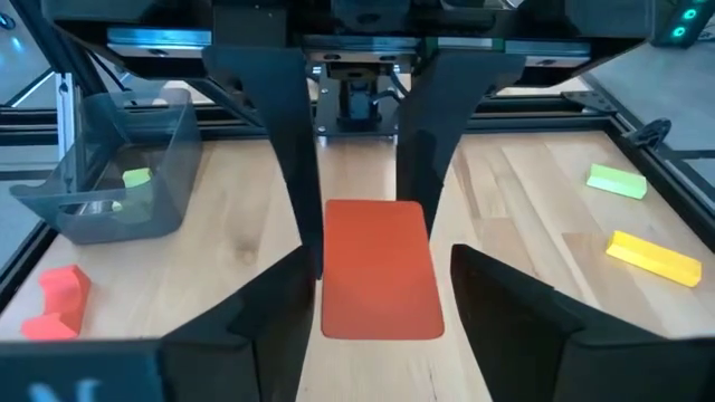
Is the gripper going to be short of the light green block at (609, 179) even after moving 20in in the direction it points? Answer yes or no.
No.
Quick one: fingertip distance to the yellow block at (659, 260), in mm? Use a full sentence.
The gap between the jaw tips and the yellow block at (659, 260) is about 381mm.
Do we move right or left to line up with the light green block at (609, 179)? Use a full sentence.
The light green block at (609, 179) is positioned to the gripper's right.
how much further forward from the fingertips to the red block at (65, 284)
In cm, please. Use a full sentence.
The red block at (65, 284) lies ahead of the gripper tips, along the gripper axis, by 18.6cm.
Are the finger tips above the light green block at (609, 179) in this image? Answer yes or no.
No.
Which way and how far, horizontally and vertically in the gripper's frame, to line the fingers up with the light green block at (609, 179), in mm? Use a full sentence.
To center the light green block at (609, 179) on the tool axis, the gripper moves 298mm to the right and 74mm down.
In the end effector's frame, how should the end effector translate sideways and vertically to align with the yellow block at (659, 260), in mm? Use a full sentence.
The alignment correction needed for the yellow block at (659, 260) in the gripper's frame is 288mm to the right and 124mm down.
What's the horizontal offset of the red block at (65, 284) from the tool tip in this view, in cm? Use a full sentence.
With respect to the gripper tips, the lateral displacement of the red block at (65, 284) is 27.6cm to the left.
